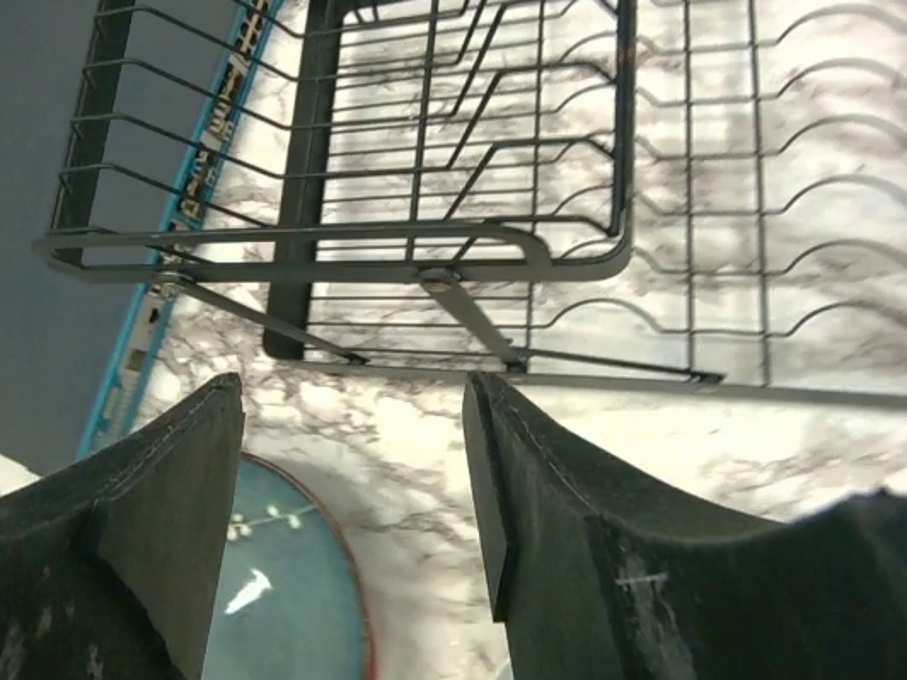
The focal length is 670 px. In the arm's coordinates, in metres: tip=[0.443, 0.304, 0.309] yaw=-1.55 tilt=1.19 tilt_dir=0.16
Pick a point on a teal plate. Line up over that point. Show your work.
Teal plate: pixel (292, 645)
Spot straight below the gripper: (536, 463)
Offset right in the picture ≈ -0.145 m
Offset up in the picture ≈ -0.103 m
Picture right, in the arm's axes = (cos(yaw), sin(yaw)) = (cos(-1.55), sin(-1.55)) = (0.021, -1.000)
Picture up, in the arm's axes = (-sin(yaw), cos(yaw)) = (1.000, 0.021)
Move = offset right × picture right + offset up × picture up = -0.145 × (0.021, -1.000) + (-0.103) × (1.000, 0.021) = (-0.106, 0.143) m
Target = tip + move = (0.443, 0.304) + (-0.106, 0.143) = (0.337, 0.447) m
Distance to move = √((-0.106)² + 0.143²) = 0.178 m
Lined up before moving (within 0.02 m)? 0.178 ≥ 0.02, so no
